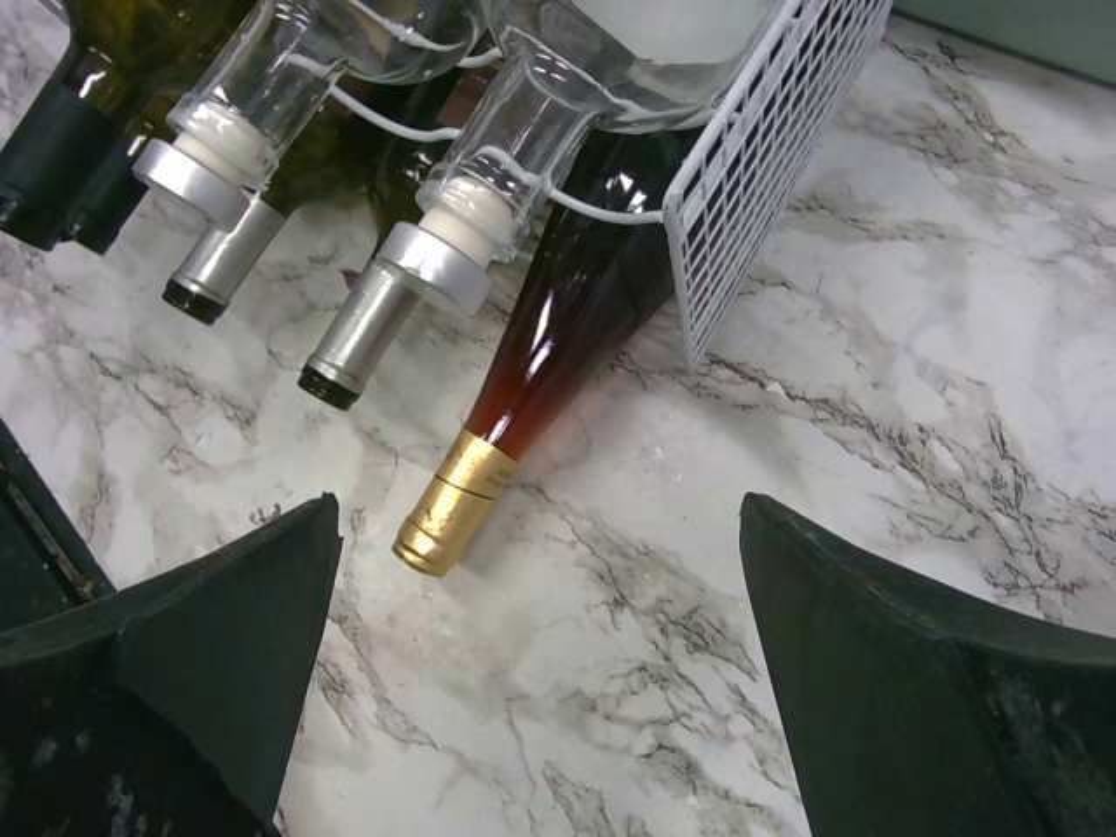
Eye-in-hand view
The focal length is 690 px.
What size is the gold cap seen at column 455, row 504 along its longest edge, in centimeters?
6.1 centimetres
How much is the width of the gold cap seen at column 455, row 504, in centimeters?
2.8 centimetres
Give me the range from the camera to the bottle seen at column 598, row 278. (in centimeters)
28.9 centimetres
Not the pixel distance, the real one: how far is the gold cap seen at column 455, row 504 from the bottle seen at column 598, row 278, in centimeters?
11.4 centimetres
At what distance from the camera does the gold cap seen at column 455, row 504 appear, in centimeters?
29.3 centimetres
